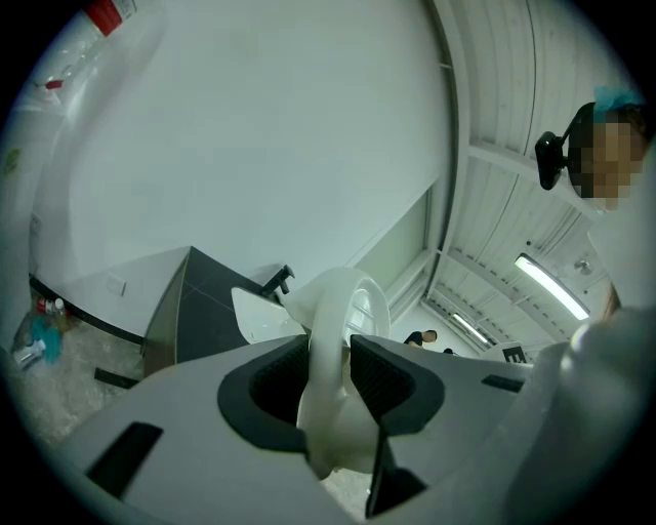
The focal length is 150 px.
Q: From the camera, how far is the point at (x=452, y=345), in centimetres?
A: 360.0 centimetres
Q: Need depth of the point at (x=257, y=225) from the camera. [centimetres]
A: 57.1 centimetres
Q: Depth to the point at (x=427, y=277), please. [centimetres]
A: 324.5 centimetres
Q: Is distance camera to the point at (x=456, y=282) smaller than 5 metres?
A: yes
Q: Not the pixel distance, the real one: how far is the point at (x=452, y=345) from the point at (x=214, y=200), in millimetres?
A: 5862 millimetres
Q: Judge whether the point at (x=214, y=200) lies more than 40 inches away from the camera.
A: no
